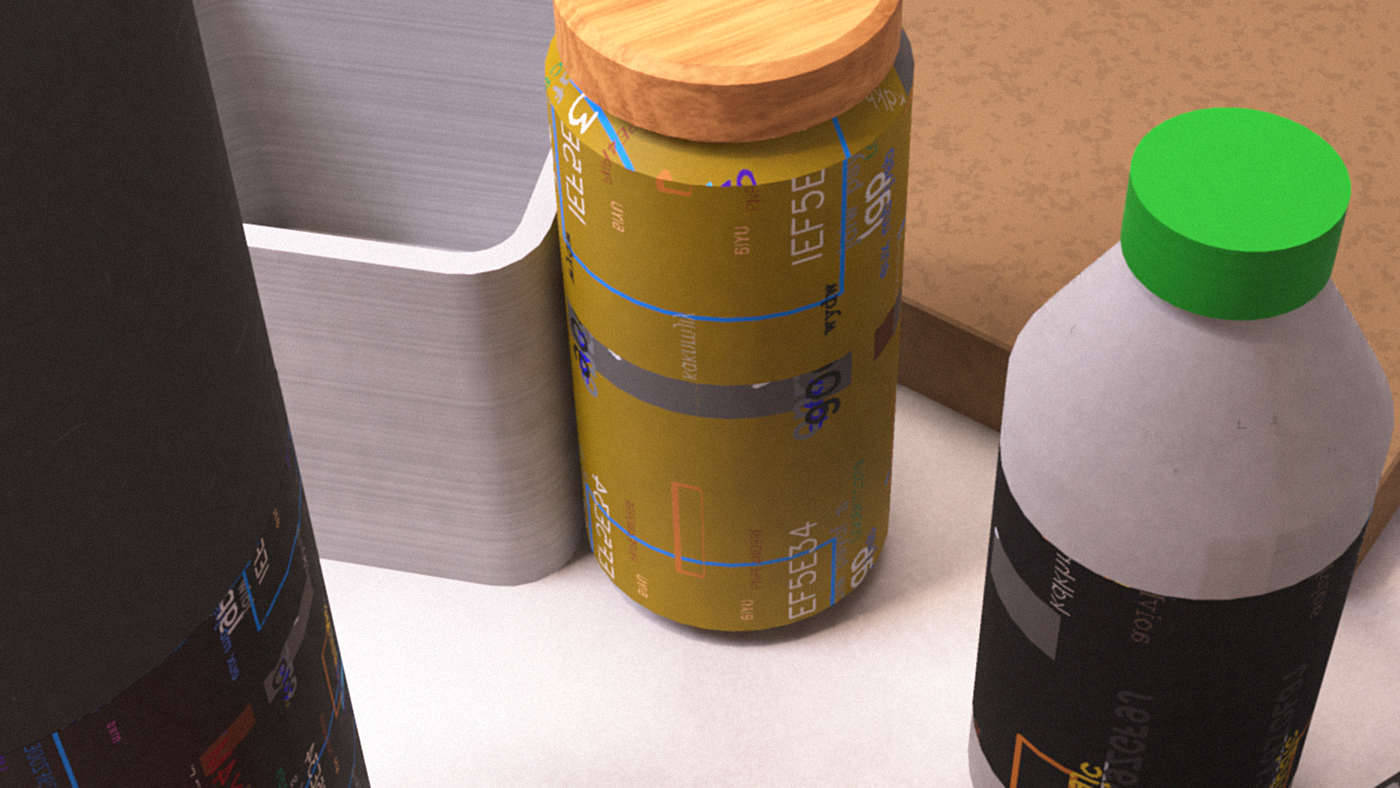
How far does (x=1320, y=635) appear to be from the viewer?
362 mm

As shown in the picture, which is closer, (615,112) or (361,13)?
(615,112)

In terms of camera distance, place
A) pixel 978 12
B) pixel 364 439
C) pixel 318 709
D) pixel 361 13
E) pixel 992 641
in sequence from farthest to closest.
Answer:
1. pixel 978 12
2. pixel 361 13
3. pixel 364 439
4. pixel 992 641
5. pixel 318 709

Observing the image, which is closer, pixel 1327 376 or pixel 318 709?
pixel 318 709

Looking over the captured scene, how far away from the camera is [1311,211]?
31.5 cm

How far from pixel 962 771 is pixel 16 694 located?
223 mm

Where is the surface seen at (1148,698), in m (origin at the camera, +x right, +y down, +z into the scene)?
(0.070, 0.047, 0.362)

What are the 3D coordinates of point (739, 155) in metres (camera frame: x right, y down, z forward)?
(0.006, -0.037, 0.357)

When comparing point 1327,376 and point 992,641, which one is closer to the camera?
point 1327,376

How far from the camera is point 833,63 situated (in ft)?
1.15

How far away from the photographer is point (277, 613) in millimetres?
272

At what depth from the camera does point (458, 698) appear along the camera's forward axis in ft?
1.43

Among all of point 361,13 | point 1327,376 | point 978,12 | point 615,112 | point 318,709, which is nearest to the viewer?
point 318,709

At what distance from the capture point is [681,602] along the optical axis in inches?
17.14

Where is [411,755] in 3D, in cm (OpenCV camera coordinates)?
(-5.3, 6.7, 42.8)

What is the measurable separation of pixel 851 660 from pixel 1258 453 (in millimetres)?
130

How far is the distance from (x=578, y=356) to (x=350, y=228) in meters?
0.13

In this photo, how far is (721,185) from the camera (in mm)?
357

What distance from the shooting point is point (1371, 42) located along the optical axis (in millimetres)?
523

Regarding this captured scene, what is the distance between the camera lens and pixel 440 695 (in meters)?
0.44

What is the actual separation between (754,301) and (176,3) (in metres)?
0.17

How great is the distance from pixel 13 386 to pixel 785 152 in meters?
0.17

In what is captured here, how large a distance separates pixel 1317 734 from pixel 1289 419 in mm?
119
